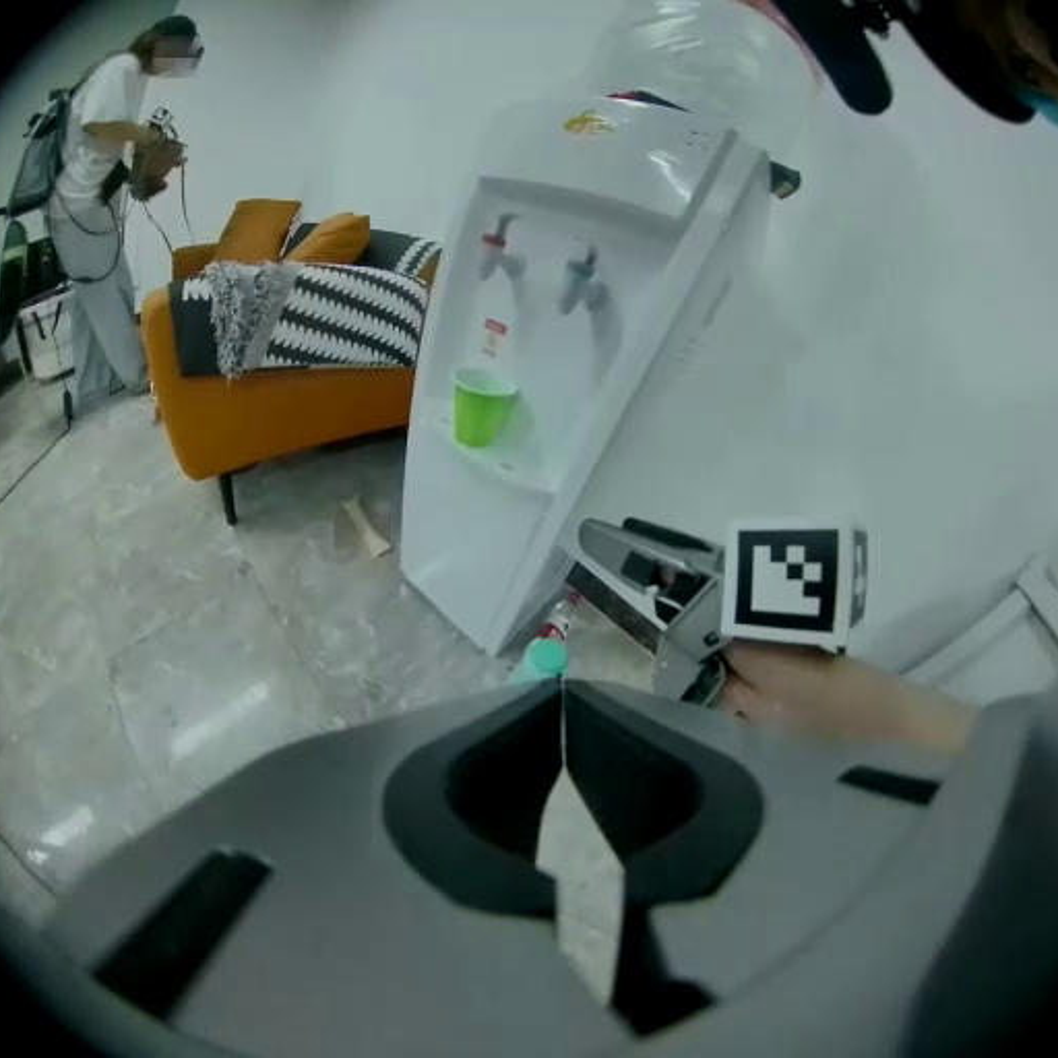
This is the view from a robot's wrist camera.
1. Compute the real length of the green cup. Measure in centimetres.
9.2 cm
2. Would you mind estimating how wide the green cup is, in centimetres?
6.5 cm
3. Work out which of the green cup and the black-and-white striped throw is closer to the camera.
The green cup
